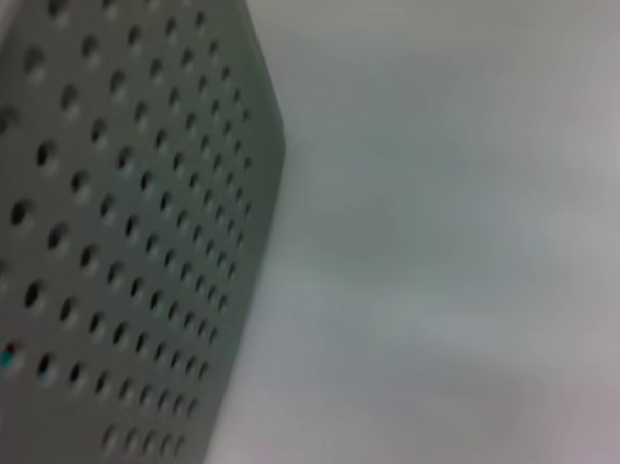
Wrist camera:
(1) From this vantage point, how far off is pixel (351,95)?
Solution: approximately 248 mm
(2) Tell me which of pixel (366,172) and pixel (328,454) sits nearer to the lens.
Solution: pixel (328,454)
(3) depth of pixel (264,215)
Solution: approximately 213 mm
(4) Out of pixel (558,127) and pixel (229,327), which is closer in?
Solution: pixel (229,327)
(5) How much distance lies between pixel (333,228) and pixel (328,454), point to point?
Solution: approximately 78 mm
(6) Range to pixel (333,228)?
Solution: approximately 230 mm
